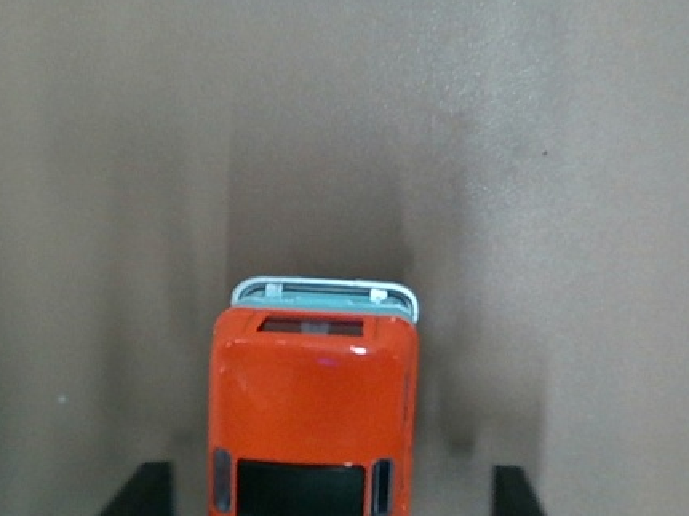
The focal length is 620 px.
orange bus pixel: <314, 494>
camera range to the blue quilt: no blue quilt in this image
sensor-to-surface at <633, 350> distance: 6.8 inches
